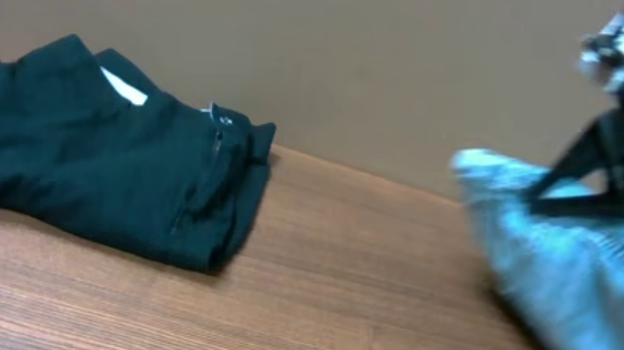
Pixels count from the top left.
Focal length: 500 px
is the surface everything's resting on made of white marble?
no, it looks like brown wood
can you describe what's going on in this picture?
a dark folded piece of fabric lies on a wooden surface, with a plain brownish wall behind it. on the right there's a blurry light blue item that looks like cloth, with a black gripper part in front of it.
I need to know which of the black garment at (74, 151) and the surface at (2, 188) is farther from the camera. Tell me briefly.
I think the black garment at (74, 151).
